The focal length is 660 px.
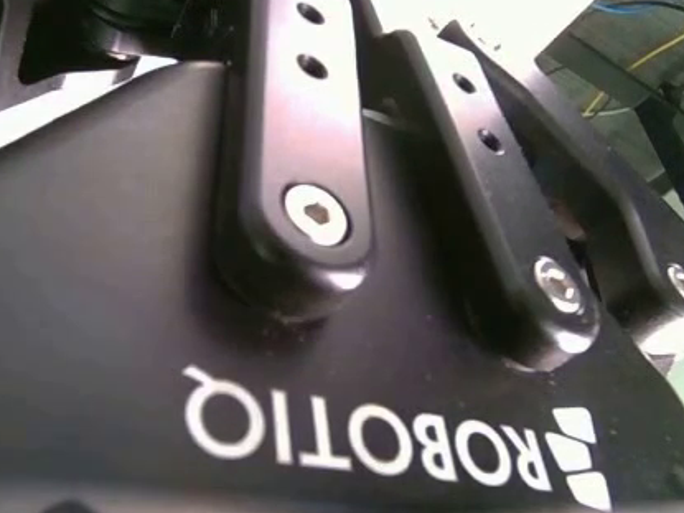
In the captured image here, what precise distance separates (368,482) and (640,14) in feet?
4.261

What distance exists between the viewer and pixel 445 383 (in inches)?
3.21

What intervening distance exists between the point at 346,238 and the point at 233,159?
0.059 feet

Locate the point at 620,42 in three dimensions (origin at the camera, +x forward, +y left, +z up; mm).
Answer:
(1222, -494, 381)

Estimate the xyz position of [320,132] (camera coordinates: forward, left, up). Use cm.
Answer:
(8.8, 0.3, 1.6)

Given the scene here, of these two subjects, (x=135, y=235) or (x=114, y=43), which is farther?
(x=114, y=43)

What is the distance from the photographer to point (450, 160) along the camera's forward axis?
0.102 metres

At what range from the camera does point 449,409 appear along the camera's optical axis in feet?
0.259

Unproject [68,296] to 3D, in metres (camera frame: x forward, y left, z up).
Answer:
(0.064, 0.028, -0.004)

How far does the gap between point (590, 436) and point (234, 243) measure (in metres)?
0.054

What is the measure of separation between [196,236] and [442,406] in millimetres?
36

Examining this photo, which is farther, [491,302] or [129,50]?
[129,50]

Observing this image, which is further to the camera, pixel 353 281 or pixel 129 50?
pixel 129 50

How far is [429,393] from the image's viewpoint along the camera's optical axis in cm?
7.9

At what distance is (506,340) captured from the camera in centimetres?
8.8

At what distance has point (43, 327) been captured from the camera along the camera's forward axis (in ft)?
0.198

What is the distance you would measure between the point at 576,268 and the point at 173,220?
5.7 cm

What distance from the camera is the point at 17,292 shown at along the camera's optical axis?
6.1 cm

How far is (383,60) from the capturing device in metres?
0.122

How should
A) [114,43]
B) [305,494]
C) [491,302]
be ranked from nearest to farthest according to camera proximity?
[305,494]
[491,302]
[114,43]

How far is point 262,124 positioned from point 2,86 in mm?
54

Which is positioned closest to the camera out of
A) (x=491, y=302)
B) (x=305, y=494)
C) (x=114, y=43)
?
(x=305, y=494)

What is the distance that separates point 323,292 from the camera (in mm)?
73
